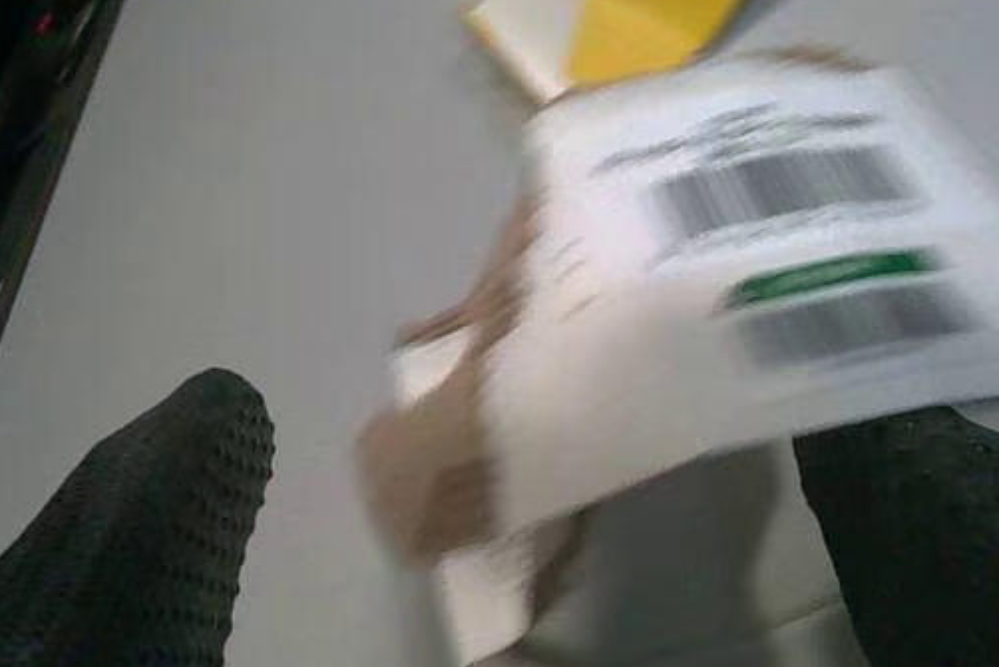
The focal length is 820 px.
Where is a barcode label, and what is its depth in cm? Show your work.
Pixel: (703, 202)
Edge pixels: (661, 209), (896, 166)
Span in the image = √((896 − 661)² + (209 − 166)²) = 239 px
Actual span ≈ 3.3 cm
Distance from the camera = focal length × actual span / span in the image = 820 × 3.3 / 239 = 11.3 cm
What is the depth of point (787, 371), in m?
0.088
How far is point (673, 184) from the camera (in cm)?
11.6
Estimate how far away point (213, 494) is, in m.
0.083
